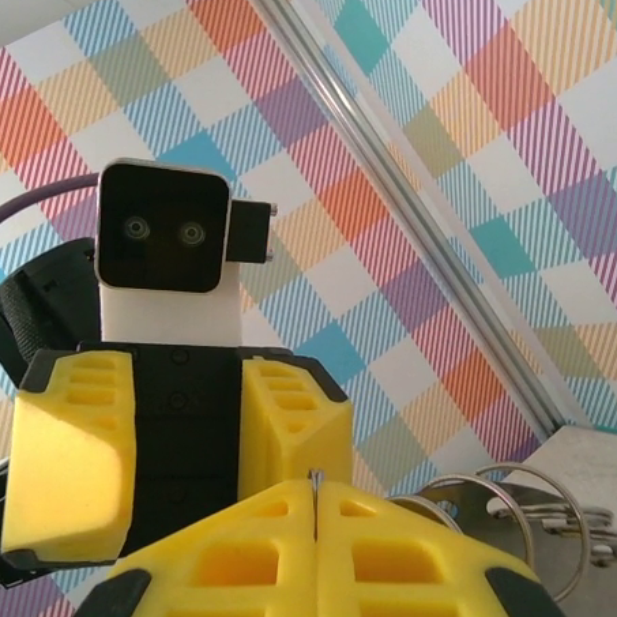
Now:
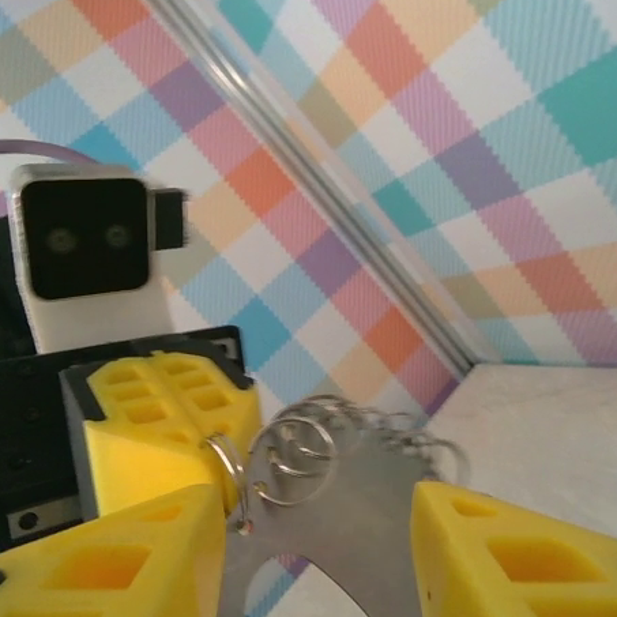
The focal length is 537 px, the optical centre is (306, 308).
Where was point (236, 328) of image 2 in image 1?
moved
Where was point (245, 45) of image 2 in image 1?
[357, 66]
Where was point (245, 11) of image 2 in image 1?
[362, 31]
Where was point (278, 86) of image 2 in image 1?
[385, 109]
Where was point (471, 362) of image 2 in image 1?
[557, 423]
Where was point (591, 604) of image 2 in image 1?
on the gripper
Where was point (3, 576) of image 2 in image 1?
on the gripper
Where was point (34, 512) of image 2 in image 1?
hidden
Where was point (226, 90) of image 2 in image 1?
[331, 109]
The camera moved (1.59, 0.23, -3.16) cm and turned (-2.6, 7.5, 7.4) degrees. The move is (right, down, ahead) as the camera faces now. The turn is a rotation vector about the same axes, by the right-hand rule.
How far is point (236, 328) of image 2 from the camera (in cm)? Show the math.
In image 1: it moved, so can't triangulate
Depth by eye: about 23.0 cm
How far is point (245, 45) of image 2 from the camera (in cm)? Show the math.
In image 1: (357, 66)
Lens distortion: small
Corrected for the turn = (357, 66) rotated by (2.6, -7.5, -7.4) degrees = (253, 36)
Disparity in y = 36 - 45 = -9 px, too small to triangulate
Depth by eye: about 79.2 cm
